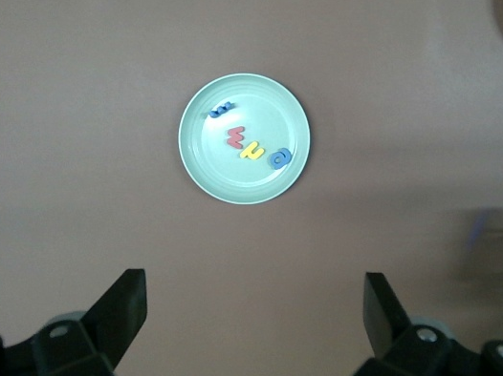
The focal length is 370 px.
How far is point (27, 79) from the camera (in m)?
0.579
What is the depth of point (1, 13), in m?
0.571
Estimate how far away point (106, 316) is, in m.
0.115
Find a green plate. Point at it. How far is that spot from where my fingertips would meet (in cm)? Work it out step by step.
Where the fingertips would meet: at (256, 290), depth: about 16.4 cm
Green plate: at (264, 108), depth: about 57.8 cm
Ahead = object depth - fingertip depth = 57.8 - 16.4 = 41.4 cm
Right of the fingertips: about -1.3 cm
Down from the fingertips: about -12.9 cm
Total distance = sqrt(ahead^2 + right^2 + down^2) = sqrt(41.4^2 + (-1.3)^2 + (-12.9)^2) = 43.4 cm
